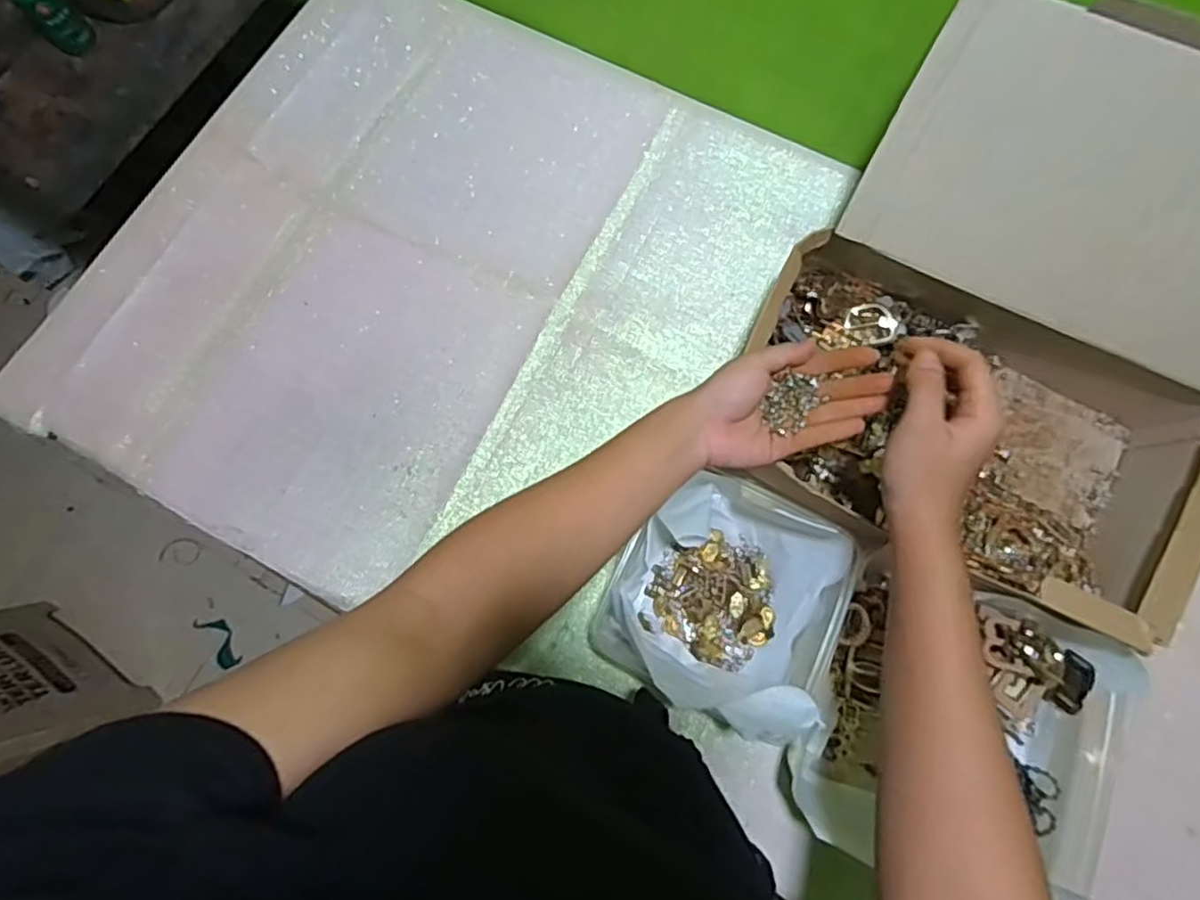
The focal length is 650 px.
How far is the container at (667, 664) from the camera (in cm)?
49.7
